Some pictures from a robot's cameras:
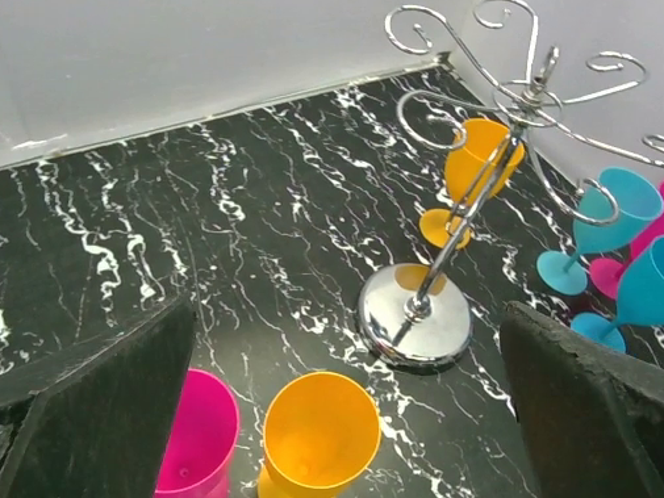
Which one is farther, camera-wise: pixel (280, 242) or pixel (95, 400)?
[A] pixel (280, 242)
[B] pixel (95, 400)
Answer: A
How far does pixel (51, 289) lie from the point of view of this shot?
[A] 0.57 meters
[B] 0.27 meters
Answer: A
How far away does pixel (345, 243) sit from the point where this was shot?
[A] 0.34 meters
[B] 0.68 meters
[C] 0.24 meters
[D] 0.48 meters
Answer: B
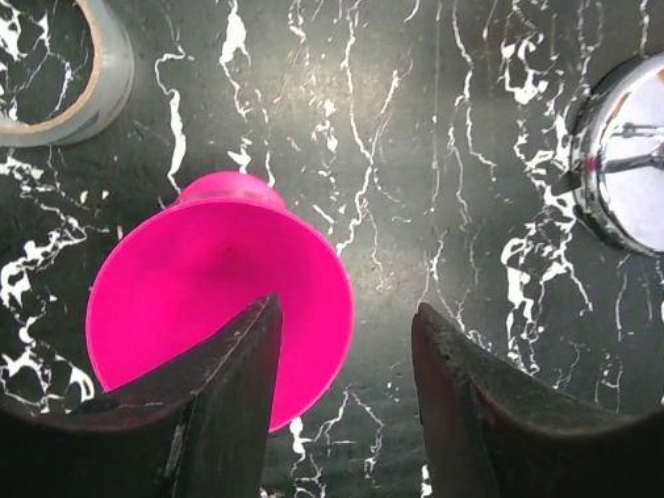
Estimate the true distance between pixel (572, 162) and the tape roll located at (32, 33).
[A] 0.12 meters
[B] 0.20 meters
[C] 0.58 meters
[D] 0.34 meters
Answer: D
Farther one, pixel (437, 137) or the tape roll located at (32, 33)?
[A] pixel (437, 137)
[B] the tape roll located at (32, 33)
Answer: A
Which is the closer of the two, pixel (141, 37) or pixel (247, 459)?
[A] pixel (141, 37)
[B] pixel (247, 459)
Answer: B
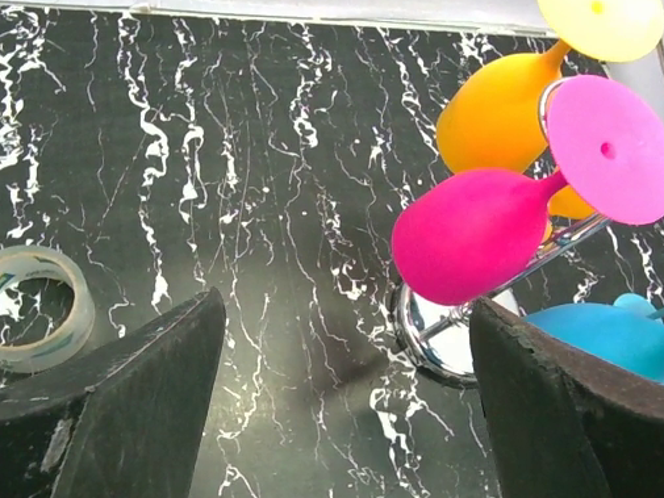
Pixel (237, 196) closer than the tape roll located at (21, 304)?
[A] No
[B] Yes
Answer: A
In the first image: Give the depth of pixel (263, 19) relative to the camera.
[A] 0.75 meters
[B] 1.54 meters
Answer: A
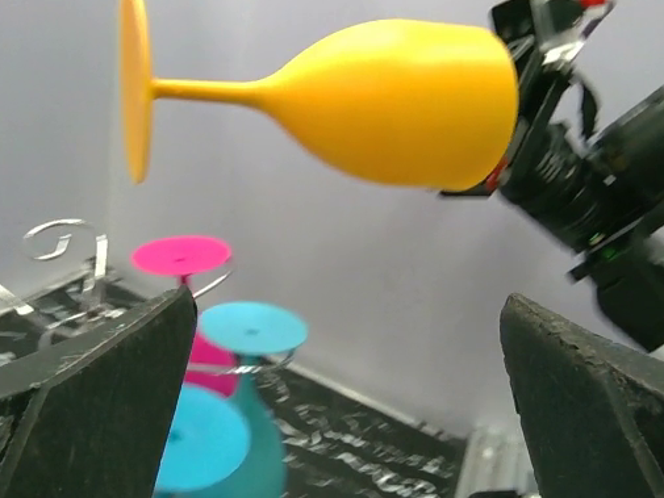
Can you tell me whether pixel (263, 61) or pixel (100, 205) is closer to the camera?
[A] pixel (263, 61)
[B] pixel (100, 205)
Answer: A
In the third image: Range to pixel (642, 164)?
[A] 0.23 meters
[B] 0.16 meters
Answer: A
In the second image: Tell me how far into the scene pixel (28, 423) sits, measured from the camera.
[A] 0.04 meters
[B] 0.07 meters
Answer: A
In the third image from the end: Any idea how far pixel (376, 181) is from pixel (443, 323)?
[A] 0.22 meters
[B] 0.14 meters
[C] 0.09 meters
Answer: A
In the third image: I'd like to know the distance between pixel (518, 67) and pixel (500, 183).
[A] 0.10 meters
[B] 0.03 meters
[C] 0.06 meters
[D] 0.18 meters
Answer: A
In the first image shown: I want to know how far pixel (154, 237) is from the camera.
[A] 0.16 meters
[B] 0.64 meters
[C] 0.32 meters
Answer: B
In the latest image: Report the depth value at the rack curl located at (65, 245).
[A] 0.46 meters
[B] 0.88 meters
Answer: B
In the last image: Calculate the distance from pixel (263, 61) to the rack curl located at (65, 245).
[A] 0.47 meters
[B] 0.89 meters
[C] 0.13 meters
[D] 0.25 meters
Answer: A
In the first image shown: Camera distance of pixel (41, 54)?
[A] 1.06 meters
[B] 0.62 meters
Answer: B
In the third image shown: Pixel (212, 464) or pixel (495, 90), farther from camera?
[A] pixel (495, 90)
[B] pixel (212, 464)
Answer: B
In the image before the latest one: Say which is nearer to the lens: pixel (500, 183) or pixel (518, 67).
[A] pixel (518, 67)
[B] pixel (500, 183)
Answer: B
